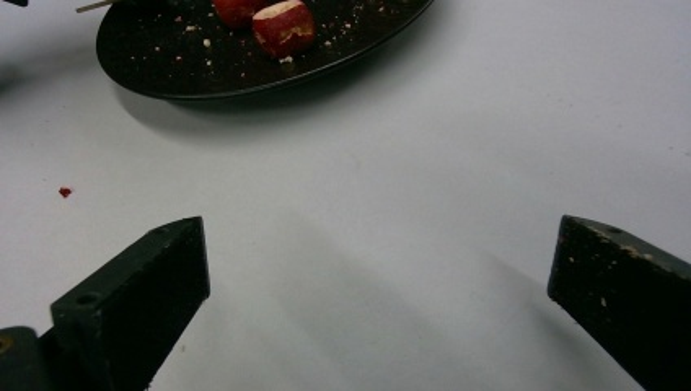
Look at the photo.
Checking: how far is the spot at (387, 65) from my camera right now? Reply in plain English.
The camera sees the spot at (387, 65) at a depth of 180 mm.
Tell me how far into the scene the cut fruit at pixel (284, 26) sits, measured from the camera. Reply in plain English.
The depth at the cut fruit at pixel (284, 26) is 164 mm.
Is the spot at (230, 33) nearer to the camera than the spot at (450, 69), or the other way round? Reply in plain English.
Comparing the spot at (450, 69) with the spot at (230, 33), the nearer to the camera is the spot at (450, 69).
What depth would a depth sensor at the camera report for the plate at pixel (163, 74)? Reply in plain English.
The z-distance from the camera to the plate at pixel (163, 74) is 179 mm.
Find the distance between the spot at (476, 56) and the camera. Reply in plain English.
The spot at (476, 56) appears at a camera distance of 173 mm.
